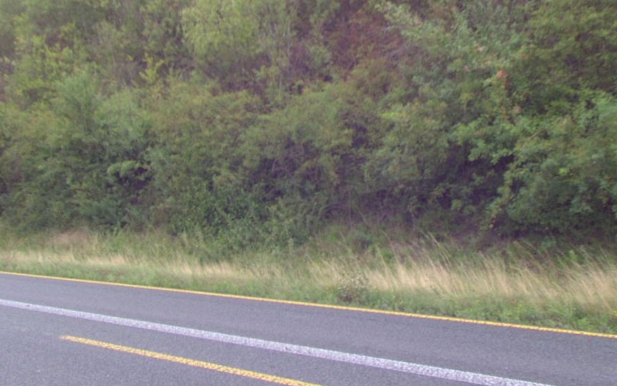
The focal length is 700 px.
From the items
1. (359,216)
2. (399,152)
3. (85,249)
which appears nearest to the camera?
(399,152)

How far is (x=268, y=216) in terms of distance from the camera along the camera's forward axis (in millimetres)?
16492

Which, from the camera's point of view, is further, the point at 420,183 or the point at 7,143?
the point at 7,143

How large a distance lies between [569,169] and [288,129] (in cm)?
644

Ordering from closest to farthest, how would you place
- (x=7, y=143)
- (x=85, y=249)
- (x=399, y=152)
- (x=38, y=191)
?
(x=399, y=152)
(x=85, y=249)
(x=38, y=191)
(x=7, y=143)

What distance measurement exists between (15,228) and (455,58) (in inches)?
665

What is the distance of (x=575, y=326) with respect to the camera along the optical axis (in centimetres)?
856

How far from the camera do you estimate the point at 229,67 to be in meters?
21.9

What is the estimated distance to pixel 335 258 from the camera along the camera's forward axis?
46.7ft

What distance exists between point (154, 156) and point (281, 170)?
4.00 metres

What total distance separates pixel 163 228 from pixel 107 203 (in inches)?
90.4

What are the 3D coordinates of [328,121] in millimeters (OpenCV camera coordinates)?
(446, -1540, 15646)

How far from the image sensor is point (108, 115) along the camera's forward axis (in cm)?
2106

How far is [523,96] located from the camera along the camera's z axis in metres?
12.8

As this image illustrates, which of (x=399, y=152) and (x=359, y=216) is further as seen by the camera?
(x=359, y=216)

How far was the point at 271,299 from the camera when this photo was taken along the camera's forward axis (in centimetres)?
1149

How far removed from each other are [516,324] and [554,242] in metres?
3.67

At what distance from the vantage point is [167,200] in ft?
61.3

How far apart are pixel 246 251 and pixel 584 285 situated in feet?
25.4

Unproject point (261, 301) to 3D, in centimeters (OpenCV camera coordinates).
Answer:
(-74, 164, 1084)

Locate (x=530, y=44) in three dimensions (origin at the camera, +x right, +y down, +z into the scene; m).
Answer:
(4.10, -2.68, 13.24)

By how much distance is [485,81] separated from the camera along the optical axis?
1292 cm

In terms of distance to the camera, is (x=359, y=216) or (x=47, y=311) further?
(x=359, y=216)
